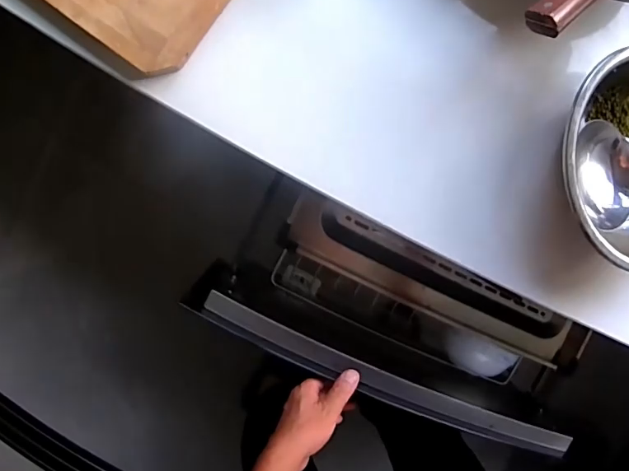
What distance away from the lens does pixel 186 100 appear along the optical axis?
0.44 m

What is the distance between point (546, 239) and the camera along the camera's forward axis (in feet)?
1.56

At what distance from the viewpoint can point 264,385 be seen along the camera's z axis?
110.4 centimetres

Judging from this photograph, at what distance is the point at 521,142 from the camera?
0.46 m

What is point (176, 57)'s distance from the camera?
16.57 inches

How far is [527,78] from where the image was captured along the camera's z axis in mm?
463

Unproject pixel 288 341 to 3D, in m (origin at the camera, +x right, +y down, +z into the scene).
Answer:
(-0.033, 0.124, 0.590)

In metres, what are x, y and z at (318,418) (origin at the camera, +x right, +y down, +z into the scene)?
(-0.001, 0.201, 0.534)

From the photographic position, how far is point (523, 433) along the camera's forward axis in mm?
629

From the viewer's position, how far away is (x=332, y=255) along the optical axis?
0.66 metres

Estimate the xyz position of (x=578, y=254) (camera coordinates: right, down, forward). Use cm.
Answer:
(27.5, 2.6, 48.4)

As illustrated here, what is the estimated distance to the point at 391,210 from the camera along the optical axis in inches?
18.02

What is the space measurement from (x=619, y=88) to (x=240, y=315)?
0.49 meters
